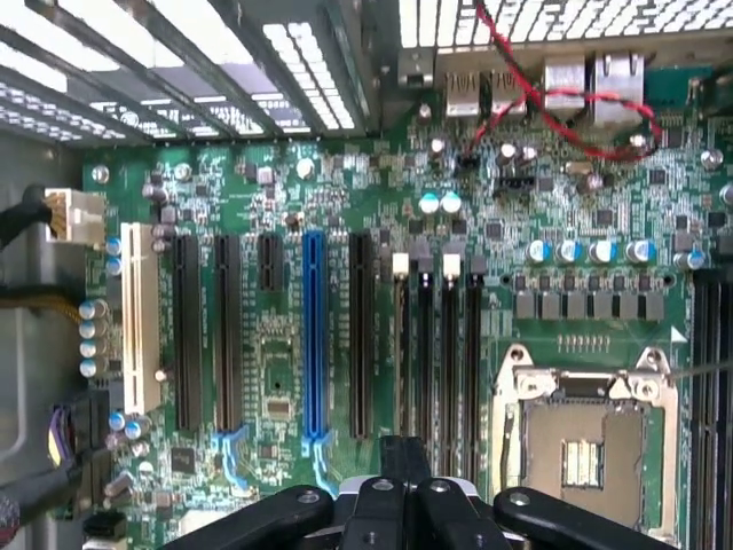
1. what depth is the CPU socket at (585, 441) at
About 19.3 cm from the camera.
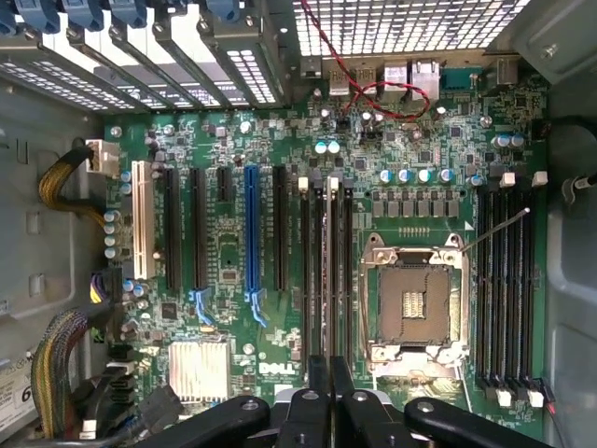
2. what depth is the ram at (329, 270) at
About 26.3 cm from the camera.
